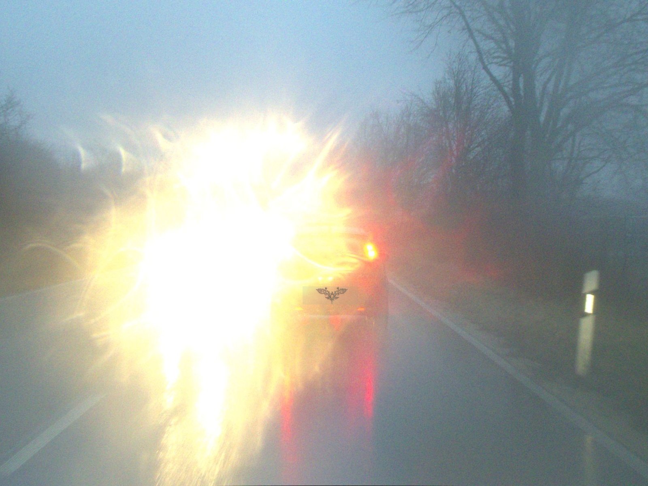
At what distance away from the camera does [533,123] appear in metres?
30.7

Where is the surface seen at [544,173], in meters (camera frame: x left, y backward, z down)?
(-4.82, -30.28, -1.51)

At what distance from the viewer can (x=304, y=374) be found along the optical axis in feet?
60.7

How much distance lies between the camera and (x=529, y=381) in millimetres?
13657

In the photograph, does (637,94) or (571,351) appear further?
(637,94)

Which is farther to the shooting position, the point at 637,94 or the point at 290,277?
the point at 637,94

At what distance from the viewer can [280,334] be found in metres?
18.5

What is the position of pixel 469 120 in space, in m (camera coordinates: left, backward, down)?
(-6.18, -59.01, -5.16)

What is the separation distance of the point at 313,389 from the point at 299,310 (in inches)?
41.2

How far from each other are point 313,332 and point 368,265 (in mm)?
1151

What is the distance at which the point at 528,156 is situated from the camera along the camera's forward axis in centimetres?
3662

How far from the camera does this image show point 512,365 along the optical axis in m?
14.6

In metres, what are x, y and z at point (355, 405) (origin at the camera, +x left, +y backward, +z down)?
(-0.42, -18.56, 2.15)

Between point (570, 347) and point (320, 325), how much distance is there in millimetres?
5429

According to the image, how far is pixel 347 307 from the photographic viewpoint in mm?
18475

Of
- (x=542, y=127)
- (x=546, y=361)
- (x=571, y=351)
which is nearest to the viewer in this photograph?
(x=571, y=351)

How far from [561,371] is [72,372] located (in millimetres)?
4911

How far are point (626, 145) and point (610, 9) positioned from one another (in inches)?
155

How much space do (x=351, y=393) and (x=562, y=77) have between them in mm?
13761

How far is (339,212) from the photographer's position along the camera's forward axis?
1867 centimetres

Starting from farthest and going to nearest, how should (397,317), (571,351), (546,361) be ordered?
(397,317) → (546,361) → (571,351)

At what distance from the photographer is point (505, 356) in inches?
649

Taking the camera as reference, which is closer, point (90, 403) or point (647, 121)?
point (90, 403)
